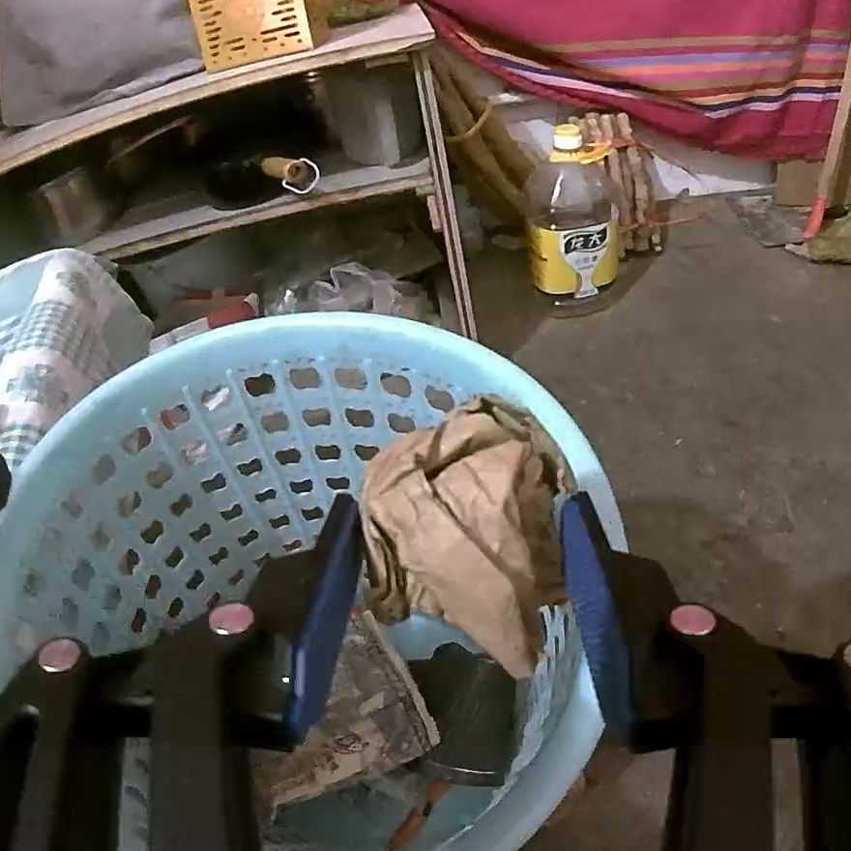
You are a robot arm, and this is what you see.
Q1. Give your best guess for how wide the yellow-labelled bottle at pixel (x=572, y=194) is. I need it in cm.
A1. Close to 16.4 centimeters.

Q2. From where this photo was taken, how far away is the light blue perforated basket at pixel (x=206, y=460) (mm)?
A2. I'd estimate 288 millimeters.

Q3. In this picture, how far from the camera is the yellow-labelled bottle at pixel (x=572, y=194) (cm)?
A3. Its depth is about 96.8 centimeters.

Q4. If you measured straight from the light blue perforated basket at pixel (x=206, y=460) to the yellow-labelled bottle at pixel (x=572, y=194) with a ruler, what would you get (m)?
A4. I get 0.818 meters.

